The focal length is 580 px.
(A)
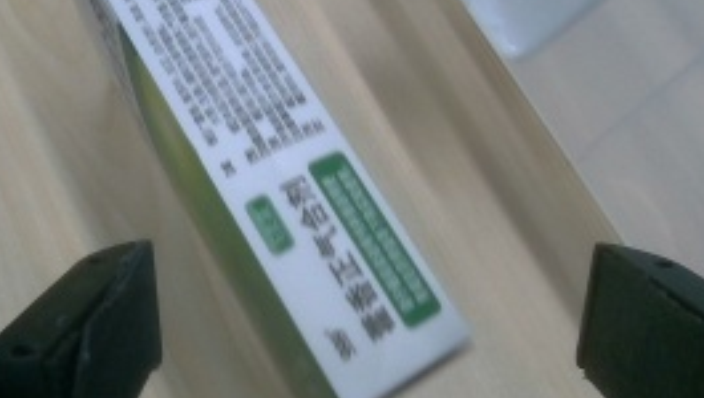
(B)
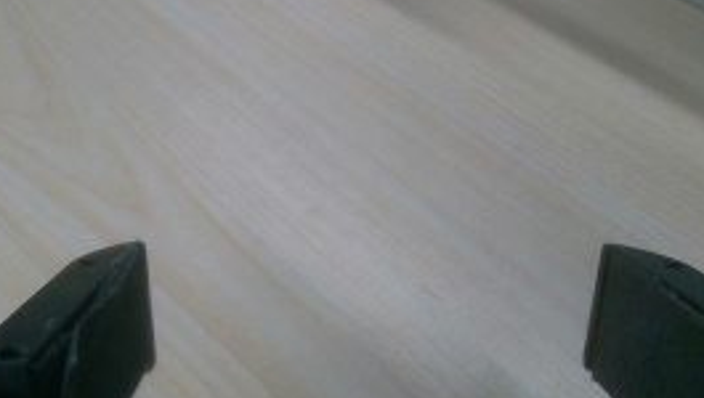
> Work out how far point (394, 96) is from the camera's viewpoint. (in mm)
169 millimetres
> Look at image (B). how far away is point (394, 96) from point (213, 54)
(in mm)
57 millimetres
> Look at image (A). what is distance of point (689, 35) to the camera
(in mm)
271 millimetres
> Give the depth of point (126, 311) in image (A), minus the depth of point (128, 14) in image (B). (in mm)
-104 millimetres
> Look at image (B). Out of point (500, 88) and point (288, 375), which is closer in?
point (288, 375)
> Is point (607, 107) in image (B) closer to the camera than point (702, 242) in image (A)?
yep
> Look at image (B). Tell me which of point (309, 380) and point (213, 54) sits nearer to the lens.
point (309, 380)
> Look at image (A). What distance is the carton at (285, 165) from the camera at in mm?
107 millimetres
